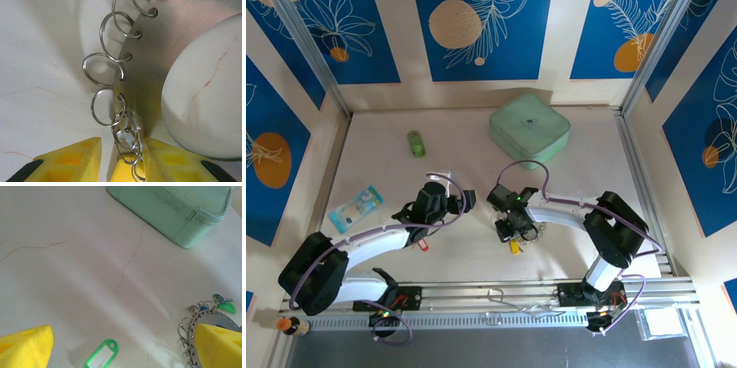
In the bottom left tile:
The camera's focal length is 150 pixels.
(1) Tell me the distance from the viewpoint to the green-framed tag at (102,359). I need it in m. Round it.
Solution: About 0.17 m.
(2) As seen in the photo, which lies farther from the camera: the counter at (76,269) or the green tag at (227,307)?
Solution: Farther: the green tag
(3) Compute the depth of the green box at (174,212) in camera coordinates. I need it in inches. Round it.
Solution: 11 in or so.
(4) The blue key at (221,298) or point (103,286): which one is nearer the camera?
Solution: That's point (103,286).
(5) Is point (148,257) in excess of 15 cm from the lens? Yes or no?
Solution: Yes.
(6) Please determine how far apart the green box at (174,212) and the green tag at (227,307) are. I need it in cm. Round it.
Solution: About 21 cm apart.
